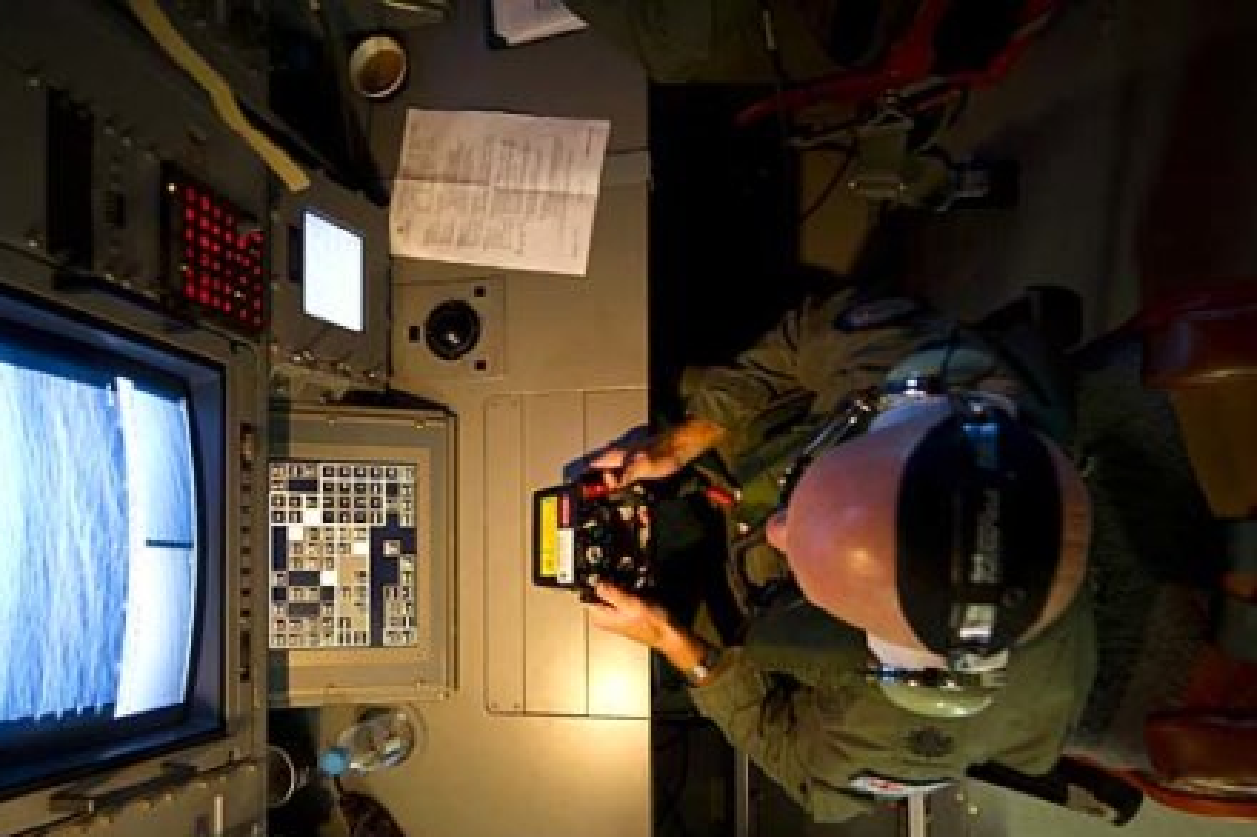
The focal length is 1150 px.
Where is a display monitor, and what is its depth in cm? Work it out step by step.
Location: (52, 552)
Edge pixels: (41, 827), (52, 278)
Apparent span = √((52 − 41)² + (827 − 278)²) = 549 px
Physical span ≈ 50.3 cm
Depth = focal length × physical span ÷ apparent span = 1150 × 50.3 ÷ 549 = 105.4 cm
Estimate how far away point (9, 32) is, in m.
1.003
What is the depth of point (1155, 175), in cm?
156.1
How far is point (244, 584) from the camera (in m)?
1.331
